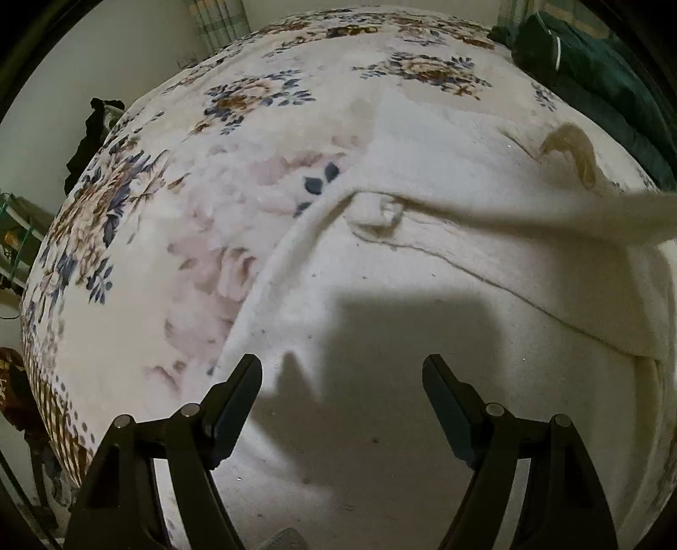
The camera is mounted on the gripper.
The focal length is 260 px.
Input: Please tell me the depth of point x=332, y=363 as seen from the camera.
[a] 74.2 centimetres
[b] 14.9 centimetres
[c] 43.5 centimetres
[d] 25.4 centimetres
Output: [b]
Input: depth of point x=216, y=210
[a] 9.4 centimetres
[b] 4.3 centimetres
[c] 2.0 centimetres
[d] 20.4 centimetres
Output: [d]
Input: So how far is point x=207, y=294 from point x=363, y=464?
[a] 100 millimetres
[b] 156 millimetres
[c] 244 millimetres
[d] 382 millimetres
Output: [b]
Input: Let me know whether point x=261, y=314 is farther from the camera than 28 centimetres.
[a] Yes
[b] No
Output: [b]
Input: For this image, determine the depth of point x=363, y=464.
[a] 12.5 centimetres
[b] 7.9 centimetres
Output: [a]
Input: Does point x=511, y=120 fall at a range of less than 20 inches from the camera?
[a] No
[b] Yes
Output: [b]
